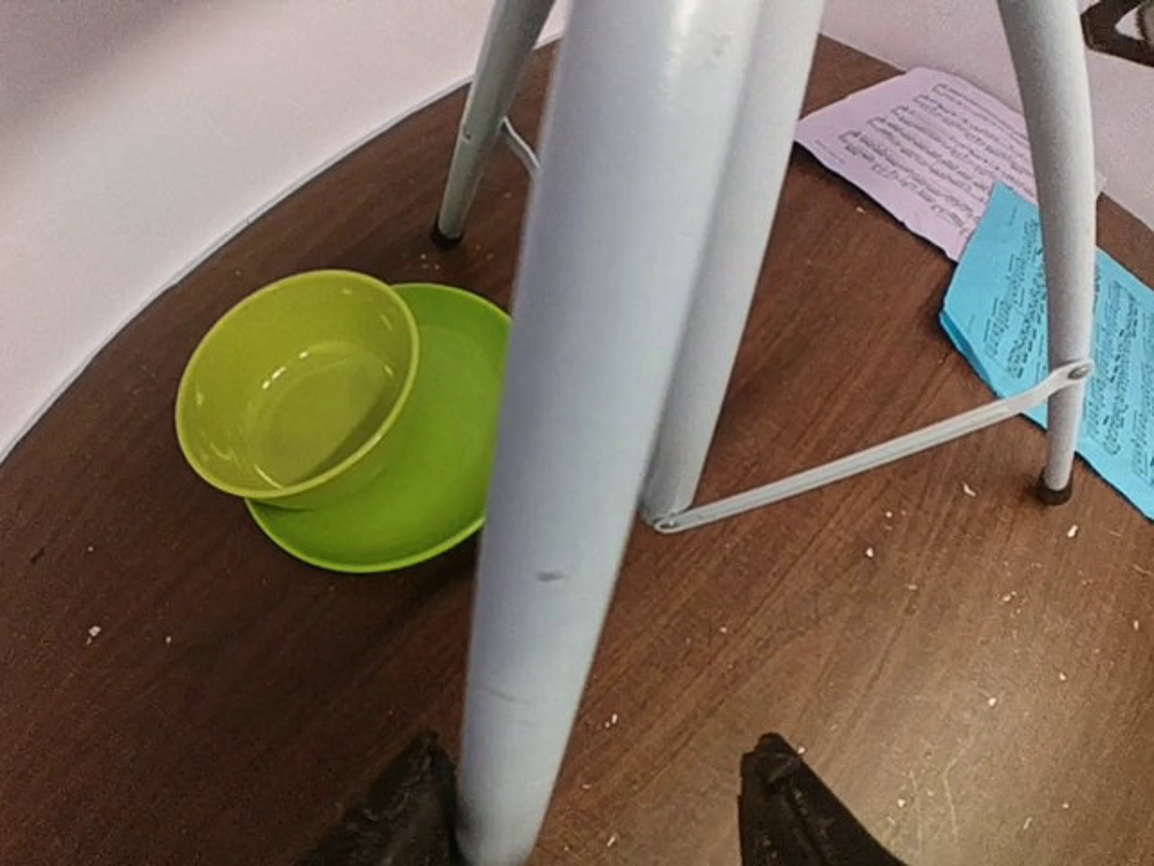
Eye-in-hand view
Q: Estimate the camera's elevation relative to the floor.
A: 242 mm
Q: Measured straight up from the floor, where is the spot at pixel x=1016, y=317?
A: 0 mm
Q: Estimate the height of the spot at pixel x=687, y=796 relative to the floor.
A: 0 mm
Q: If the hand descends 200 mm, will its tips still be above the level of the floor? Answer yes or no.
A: no
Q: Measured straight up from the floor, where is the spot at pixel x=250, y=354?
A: 40 mm
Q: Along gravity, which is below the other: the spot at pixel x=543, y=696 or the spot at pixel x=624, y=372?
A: the spot at pixel x=543, y=696
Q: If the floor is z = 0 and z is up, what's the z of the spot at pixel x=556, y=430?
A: 203 mm
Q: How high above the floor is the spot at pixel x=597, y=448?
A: 202 mm
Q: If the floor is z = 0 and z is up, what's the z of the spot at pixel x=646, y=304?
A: 210 mm
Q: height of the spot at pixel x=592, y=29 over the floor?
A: 226 mm
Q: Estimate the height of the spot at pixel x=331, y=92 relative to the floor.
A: 38 mm
